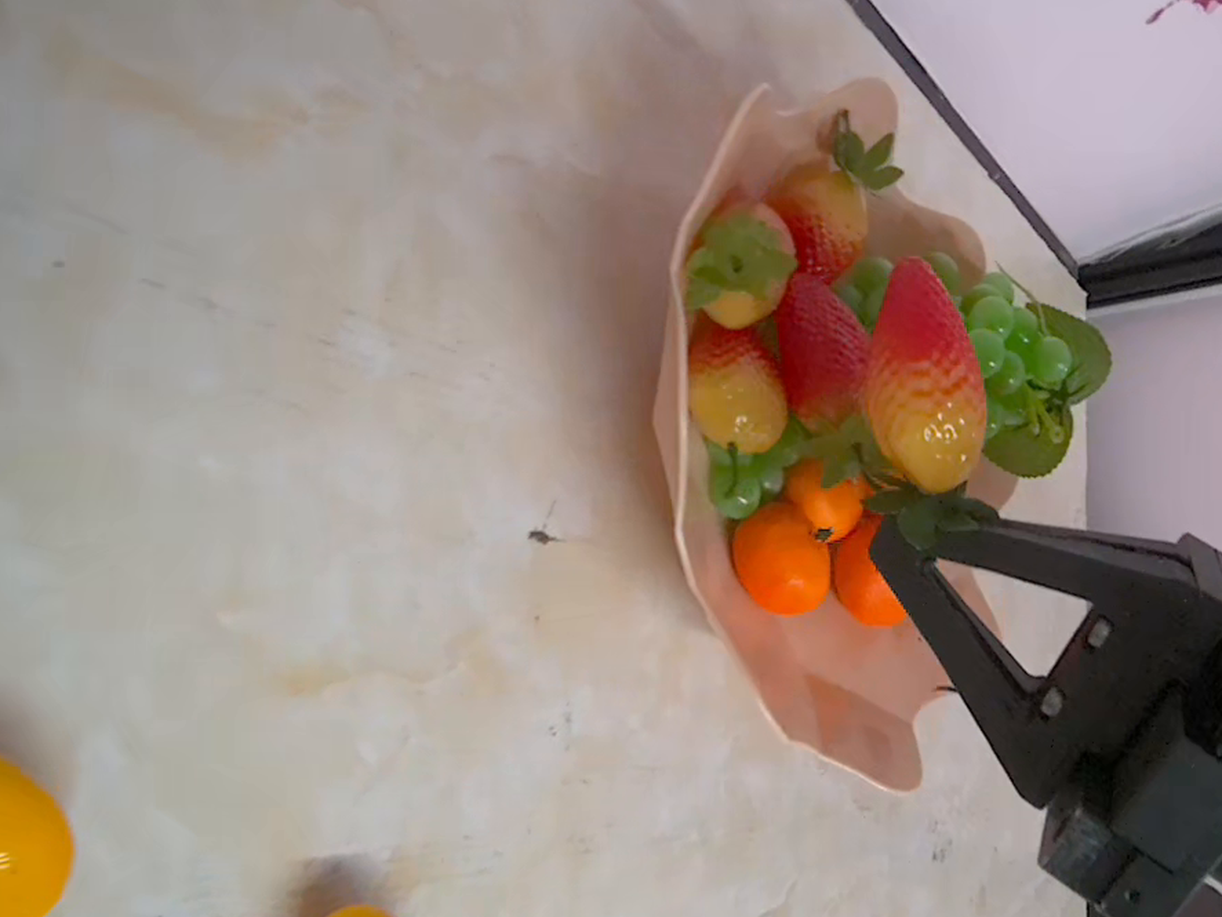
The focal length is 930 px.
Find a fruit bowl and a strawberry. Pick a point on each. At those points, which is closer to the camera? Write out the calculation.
Fruit bowl: pixel (842, 683), depth: about 37.9 cm
Strawberry: pixel (924, 384), depth: about 23.6 cm
Compare the depths: 23.6 < 37.9
Answer: strawberry
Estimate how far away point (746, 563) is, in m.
0.354
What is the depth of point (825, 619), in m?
0.394
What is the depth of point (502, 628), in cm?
28.4
